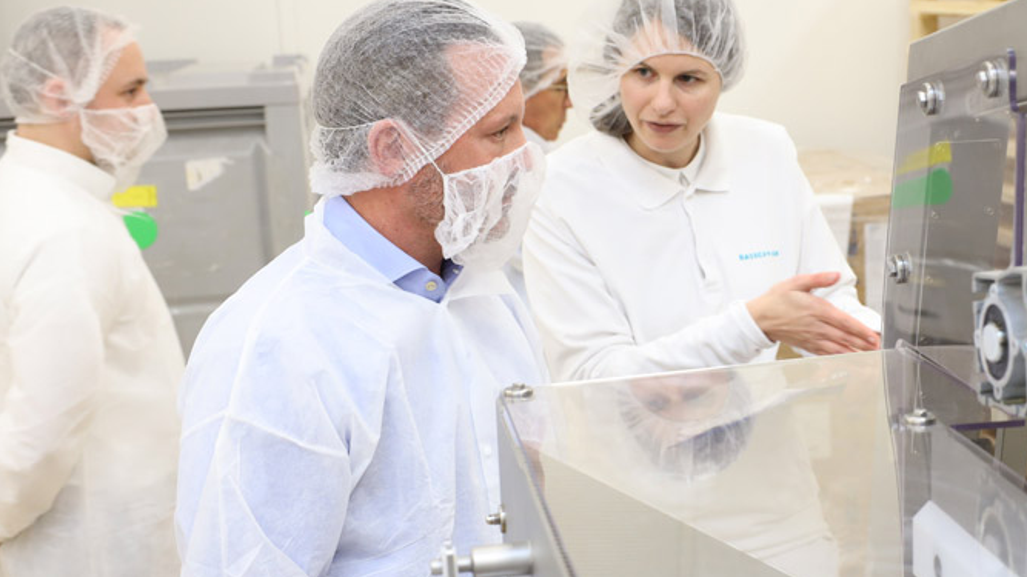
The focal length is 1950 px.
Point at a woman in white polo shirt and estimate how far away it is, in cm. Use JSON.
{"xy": [679, 203], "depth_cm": 317.8}
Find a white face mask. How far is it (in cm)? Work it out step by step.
Pixel: (488, 206)
Opposite edges: (451, 259), (533, 145)
Span in pixels = √((533 - 451)² + (259 - 145)²) = 140 px
Real span ≈ 17.2 cm
Depth = focal length · real span / span in pixels = 1950 · 17.2 / 140 = 239.6 cm
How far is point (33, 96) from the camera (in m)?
3.540
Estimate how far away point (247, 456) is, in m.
2.149
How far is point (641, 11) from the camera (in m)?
3.155
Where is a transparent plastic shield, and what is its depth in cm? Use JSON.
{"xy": [807, 522], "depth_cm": 185.8}
